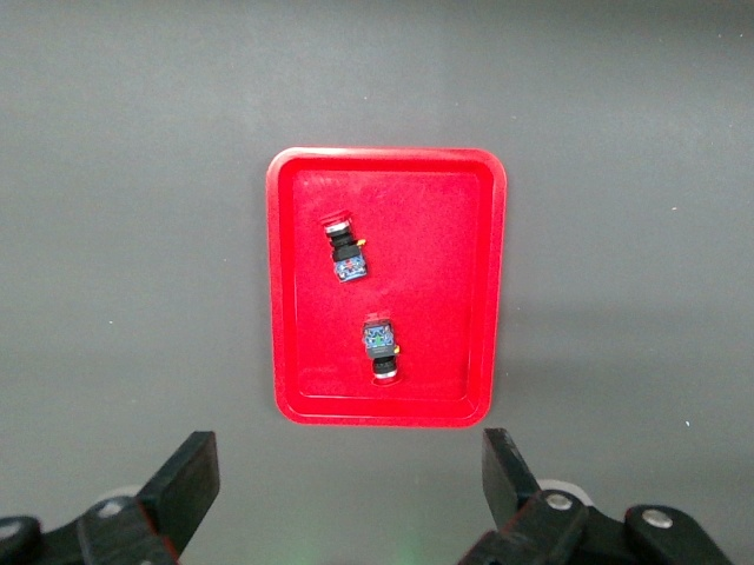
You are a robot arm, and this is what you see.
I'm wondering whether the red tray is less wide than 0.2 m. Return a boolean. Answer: false
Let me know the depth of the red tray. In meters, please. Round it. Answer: 0.53 m
